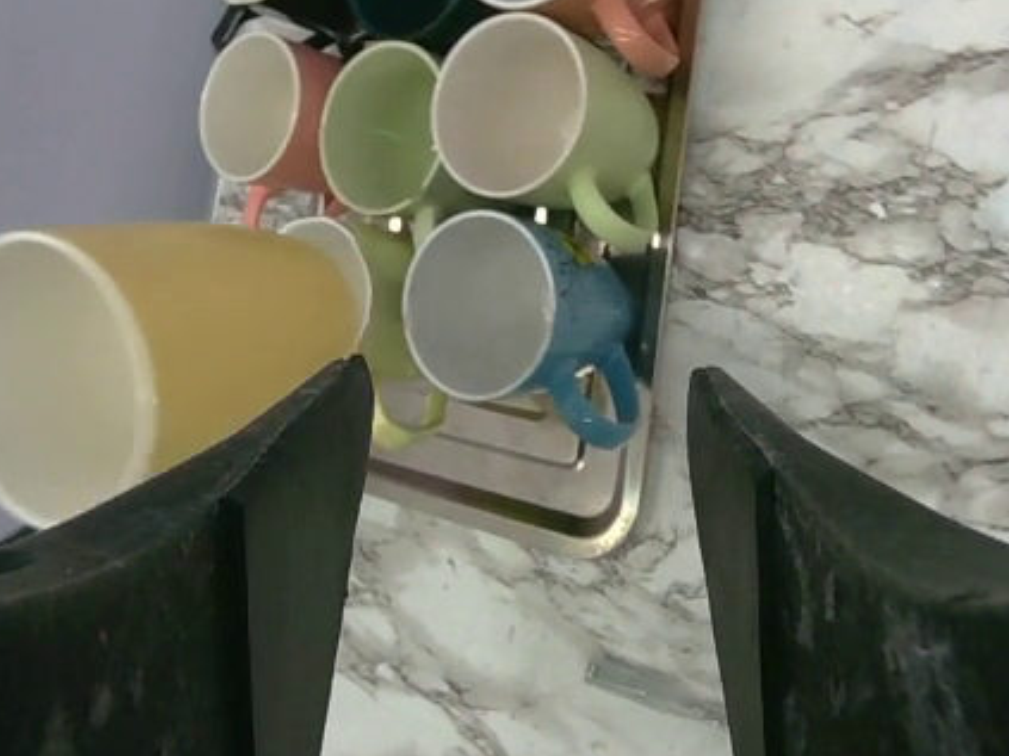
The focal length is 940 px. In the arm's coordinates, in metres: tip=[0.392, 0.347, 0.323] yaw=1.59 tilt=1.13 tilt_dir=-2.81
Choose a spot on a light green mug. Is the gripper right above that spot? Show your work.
Light green mug: at (540, 120)
Going straight down, the gripper lands at: (938, 407)
Offset right in the image: about -0.162 m
Offset up in the image: about 0.143 m
Image right, in the arm's axes = (cos(yaw), sin(yaw)) = (cos(1.59), sin(1.59)) = (-0.019, 1.000)
Image up, in the arm's axes = (-sin(yaw), cos(yaw)) = (-1.000, -0.019)
Move = offset right * image right + offset up * image up = -0.162 * (-0.019, 1.000) + 0.143 * (-1.000, -0.019) = (-0.140, -0.165) m
Goal = tip + move = (0.392, 0.347) + (-0.140, -0.165) = (0.252, 0.182) m
Length of the move = sqrt((-0.140)^2 + (-0.165)^2) = 0.216 m
Lined up (within 0.02 m)? 0.216 >= 0.02, so no
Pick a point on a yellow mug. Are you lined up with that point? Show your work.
Yellow mug: at (94, 335)
Going straight down, the gripper lands at: (938, 407)
Offset right in the image: about -0.191 m
Offset up in the image: about 0.025 m
Image right, in the arm's axes = (cos(yaw), sin(yaw)) = (cos(1.59), sin(1.59)) = (-0.019, 1.000)
Image up, in the arm's axes = (-sin(yaw), cos(yaw)) = (-1.000, -0.019)
Move = offset right * image right + offset up * image up = -0.191 * (-0.019, 1.000) + 0.025 * (-1.000, -0.019) = (-0.021, -0.191) m
Goal = tip + move = (0.392, 0.347) + (-0.021, -0.191) = (0.371, 0.156) m
Length of the move = sqrt((-0.021)^2 + (-0.191)^2) = 0.192 m
Lined up (within 0.02 m)? 0.192 >= 0.02, so no
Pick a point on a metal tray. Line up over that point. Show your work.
Metal tray: at (502, 471)
Going straight down, the gripper lands at: (938, 407)
Offset right in the image: about -0.233 m
Offset up in the image: about -0.029 m
Image right, in the arm's axes = (cos(yaw), sin(yaw)) = (cos(1.59), sin(1.59)) = (-0.019, 1.000)
Image up, in the arm's axes = (-sin(yaw), cos(yaw)) = (-1.000, -0.019)
Move = offset right * image right + offset up * image up = -0.233 * (-0.019, 1.000) + (-0.029) * (-1.000, -0.019) = (0.033, -0.232) m
Goal = tip + move = (0.392, 0.347) + (0.033, -0.232) = (0.425, 0.115) m
Length of the move = sqrt(0.033^2 + (-0.232)^2) = 0.234 m
Lined up already (within 0.02 m)? 0.234 >= 0.02, so no
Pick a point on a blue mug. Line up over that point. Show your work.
Blue mug: at (514, 308)
Going straight down, the gripper lands at: (938, 407)
Offset right in the image: about -0.194 m
Offset up in the image: about 0.055 m
Image right, in the arm's axes = (cos(yaw), sin(yaw)) = (cos(1.59), sin(1.59)) = (-0.019, 1.000)
Image up, in the arm's axes = (-sin(yaw), cos(yaw)) = (-1.000, -0.019)
Move = offset right * image right + offset up * image up = -0.194 * (-0.019, 1.000) + 0.055 * (-1.000, -0.019) = (-0.051, -0.195) m
Goal = tip + move = (0.392, 0.347) + (-0.051, -0.195) = (0.341, 0.152) m
Length of the move = sqrt((-0.051)^2 + (-0.195)^2) = 0.202 m
Lined up already (within 0.02 m)? 0.202 >= 0.02, so no
